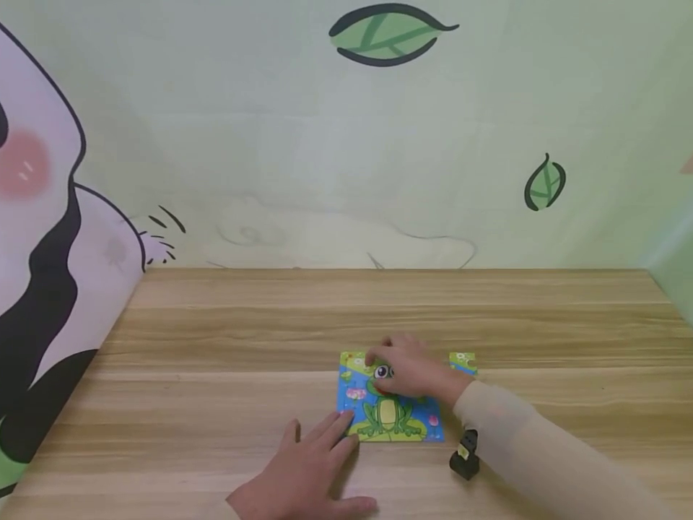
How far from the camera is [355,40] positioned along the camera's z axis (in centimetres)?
41.7

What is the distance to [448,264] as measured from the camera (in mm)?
726

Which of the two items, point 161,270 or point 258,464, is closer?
point 258,464

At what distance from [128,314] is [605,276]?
2.950ft

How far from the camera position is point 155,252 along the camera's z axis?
2.424 feet

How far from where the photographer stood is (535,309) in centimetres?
66.0

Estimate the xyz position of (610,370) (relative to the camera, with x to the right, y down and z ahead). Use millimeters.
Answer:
(421, 196, 563)

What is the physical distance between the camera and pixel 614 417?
0.499 meters

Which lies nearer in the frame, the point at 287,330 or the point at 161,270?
the point at 287,330

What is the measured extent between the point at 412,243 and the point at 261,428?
410 millimetres

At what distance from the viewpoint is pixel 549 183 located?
559mm

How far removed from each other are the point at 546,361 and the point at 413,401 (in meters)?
0.238

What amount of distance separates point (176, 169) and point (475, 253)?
1.725 feet

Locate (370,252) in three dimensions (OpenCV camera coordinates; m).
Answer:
(0.046, -0.016, 0.711)

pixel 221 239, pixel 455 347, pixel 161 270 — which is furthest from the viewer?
pixel 161 270

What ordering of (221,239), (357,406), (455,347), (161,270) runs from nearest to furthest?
(357,406), (455,347), (221,239), (161,270)

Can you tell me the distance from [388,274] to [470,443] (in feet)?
1.253

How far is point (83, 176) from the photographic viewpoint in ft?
1.926

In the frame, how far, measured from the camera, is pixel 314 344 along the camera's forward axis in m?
0.621

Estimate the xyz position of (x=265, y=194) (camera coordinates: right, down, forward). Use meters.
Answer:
(-0.125, -0.114, 0.600)

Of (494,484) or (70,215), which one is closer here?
(494,484)

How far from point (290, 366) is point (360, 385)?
115 mm

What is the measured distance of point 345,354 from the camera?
0.602 m
